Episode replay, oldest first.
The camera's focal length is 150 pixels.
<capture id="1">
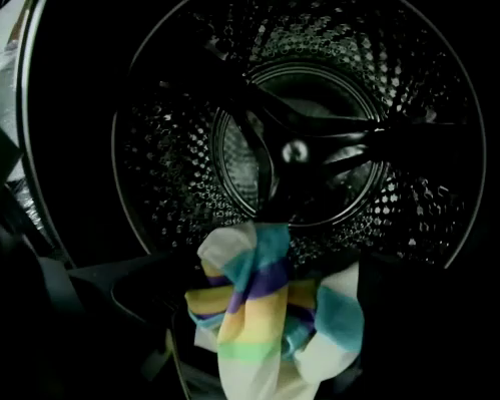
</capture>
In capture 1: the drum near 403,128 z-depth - 194 mm
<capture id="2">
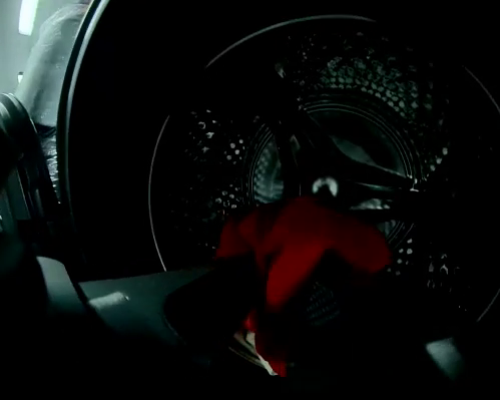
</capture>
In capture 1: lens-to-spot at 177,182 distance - 367 mm
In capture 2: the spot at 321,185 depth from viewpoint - 415 mm
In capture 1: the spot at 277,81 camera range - 328 mm
